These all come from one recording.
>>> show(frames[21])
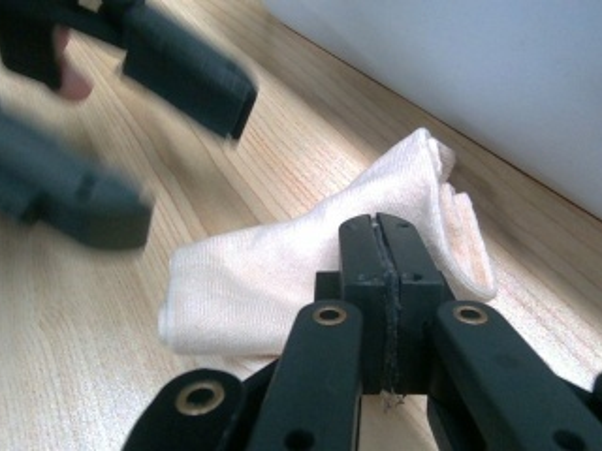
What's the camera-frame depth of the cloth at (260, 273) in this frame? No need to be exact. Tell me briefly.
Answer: About 11cm from the camera.
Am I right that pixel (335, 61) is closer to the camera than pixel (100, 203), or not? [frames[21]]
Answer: no
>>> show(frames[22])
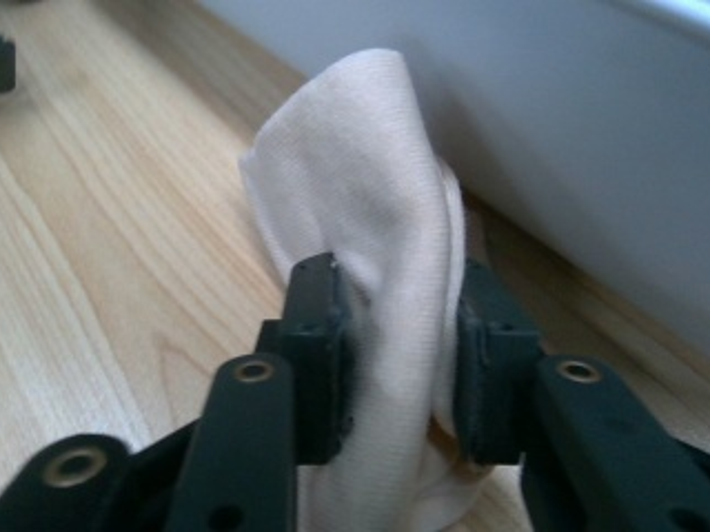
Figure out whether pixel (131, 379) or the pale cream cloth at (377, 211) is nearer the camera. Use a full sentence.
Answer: The pale cream cloth at (377, 211) is closer to the camera.
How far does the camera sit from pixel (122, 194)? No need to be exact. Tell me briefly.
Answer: 16cm.
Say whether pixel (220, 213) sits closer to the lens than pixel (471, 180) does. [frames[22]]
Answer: no
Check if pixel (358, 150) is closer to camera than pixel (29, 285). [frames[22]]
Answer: yes
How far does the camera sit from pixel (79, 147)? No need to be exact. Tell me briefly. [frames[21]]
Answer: 21cm from the camera.
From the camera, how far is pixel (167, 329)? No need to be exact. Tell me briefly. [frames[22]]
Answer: It's about 14cm away.
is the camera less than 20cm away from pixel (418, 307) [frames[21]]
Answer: yes
